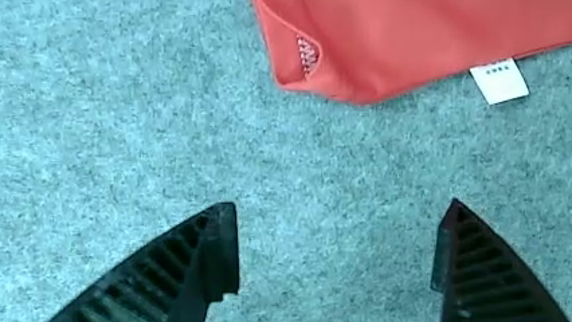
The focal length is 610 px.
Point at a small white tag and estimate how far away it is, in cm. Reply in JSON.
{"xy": [498, 82], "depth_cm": 22.0}
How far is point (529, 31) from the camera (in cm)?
21.5
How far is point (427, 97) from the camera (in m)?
0.224
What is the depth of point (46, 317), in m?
0.245
